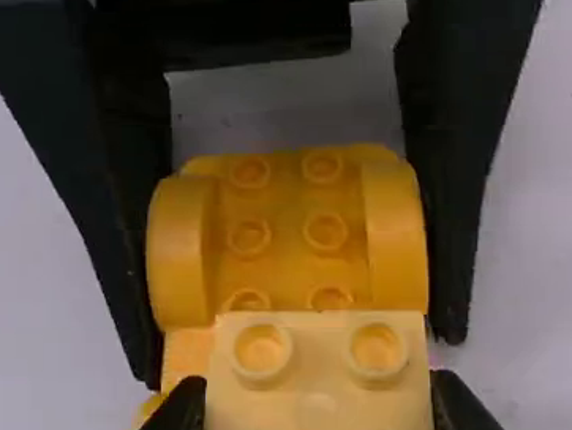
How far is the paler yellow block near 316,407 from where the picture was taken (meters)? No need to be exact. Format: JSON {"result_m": 0.09}
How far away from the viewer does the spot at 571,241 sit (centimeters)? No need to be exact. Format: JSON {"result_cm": 15}
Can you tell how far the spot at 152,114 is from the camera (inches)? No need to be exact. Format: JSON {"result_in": 6}
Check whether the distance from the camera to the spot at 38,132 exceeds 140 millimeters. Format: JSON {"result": false}
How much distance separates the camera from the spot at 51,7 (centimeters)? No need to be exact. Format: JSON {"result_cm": 10}
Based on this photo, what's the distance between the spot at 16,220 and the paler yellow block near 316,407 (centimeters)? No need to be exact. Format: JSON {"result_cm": 11}
